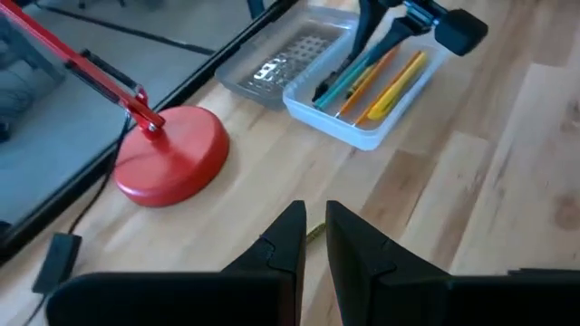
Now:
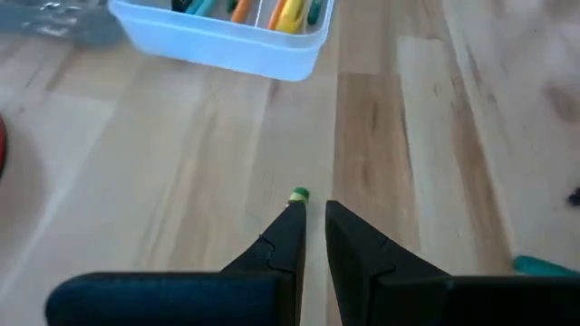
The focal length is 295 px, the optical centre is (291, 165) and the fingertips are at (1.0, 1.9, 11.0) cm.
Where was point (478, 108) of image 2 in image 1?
[485, 195]
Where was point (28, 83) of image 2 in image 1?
[241, 124]
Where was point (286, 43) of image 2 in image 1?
[358, 132]
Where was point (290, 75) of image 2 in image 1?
[362, 147]
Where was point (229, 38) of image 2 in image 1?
[331, 124]
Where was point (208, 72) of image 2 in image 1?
[322, 134]
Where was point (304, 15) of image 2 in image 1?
[389, 109]
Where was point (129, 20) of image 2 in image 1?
[289, 105]
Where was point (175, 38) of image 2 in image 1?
[307, 117]
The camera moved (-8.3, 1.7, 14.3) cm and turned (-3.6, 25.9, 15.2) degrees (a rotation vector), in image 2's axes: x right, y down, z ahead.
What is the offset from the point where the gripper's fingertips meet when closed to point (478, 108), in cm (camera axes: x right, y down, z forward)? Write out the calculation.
Same point in image 1: (485, 195)
Lens distortion: small
Corrected for the turn = (485, 195) rotated by (3.6, -25.9, -15.2) degrees = (329, 145)
Shift in x = 329 − 478 = -149 px
Pixels from centre = 329 − 291 = 38 px
Depth = (focal length × move right − pixels from centre × move ahead) / shift = (295 × (-8.3) − 38 × 14.3) / (-149) = (-2448.5 − 543.4) / (-149) = -2991.9 / (-149) = 20.1 cm
Right of the camera ≈ 12.9 cm
Down from the camera ≈ -4.0 cm
From the fingertips = (right, down, depth) − fingertips = (12.9, -4.0, 20.1) − (1.0, 1.9, 11.0) = (11.9, -5.9, 9.1) cm
If I closed now, would that point be between the fingertips? no
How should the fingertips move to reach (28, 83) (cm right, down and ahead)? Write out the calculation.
Same point in image 1: (241, 124)
Lens distortion: small
Corrected for the turn = (241, 124) rotated by (3.6, -25.9, -15.2) degrees = (65, 132)
Shift in y = 132 − 83 = 49 px
Pixels from centre = 132 − 165 = -33 px
Depth = (focal length × move down − pixels from centre × move ahead) / shift = (295 × 1.7 − (-33) × 14.3) / 49 = (501.5 − (-471.9)) / 49 = 973.4 / 49 = 19.9 cm
Right of the camera ≈ -18.1 cm
Down from the camera ≈ -5.6 cm
From the fingertips = (right, down, depth) − fingertips = (-18.1, -5.6, 19.9) − (1.0, 1.9, 11.0) = (-19.1, -7.5, 8.9) cm
If I closed now, would that point be between the fingertips? no
